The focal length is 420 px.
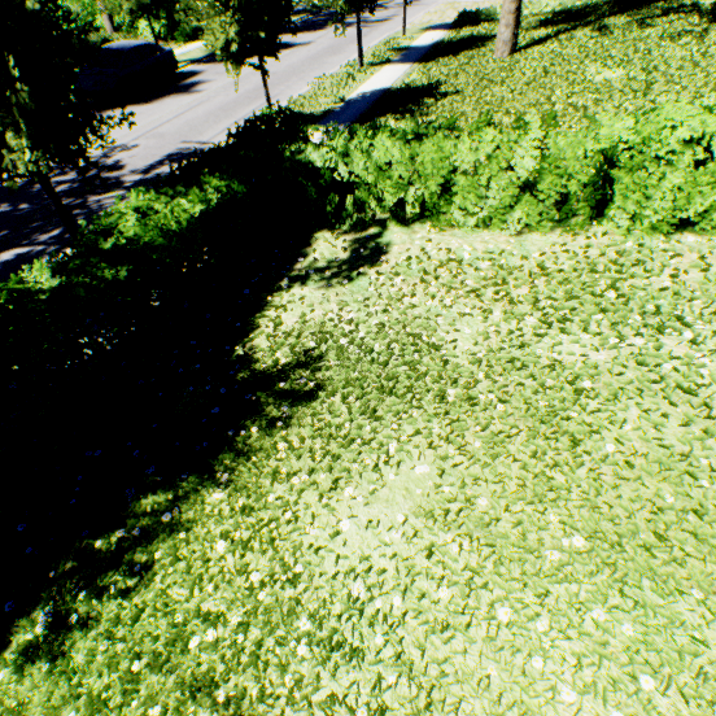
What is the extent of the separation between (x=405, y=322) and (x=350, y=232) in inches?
121

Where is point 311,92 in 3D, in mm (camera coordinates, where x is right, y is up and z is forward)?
(-1772, 10169, 15650)

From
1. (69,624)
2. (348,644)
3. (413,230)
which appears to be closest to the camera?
(348,644)

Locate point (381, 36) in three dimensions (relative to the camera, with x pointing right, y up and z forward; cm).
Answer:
(135, 1822, 2313)

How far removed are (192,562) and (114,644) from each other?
0.79 metres

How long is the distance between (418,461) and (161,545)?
260cm

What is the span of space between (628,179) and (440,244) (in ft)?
9.05

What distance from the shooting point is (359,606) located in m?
3.29

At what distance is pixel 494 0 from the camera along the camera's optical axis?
29.0 meters

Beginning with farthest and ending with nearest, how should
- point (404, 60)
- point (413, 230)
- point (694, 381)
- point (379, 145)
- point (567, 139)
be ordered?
point (404, 60) > point (413, 230) > point (379, 145) > point (567, 139) > point (694, 381)

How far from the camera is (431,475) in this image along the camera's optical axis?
13.3ft

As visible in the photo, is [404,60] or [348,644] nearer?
[348,644]

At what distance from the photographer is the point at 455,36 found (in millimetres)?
21067

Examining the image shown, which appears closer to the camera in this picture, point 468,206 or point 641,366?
point 641,366

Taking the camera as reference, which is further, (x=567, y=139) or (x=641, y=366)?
(x=567, y=139)

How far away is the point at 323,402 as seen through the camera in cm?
491

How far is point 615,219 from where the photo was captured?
616 centimetres

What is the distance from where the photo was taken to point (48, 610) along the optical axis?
375 cm

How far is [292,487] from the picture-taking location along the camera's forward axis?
4182 millimetres

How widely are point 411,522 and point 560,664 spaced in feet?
4.58

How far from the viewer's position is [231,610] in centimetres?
343

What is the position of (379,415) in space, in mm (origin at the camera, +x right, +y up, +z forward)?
(231, -626, 4552)

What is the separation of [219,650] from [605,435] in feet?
12.7
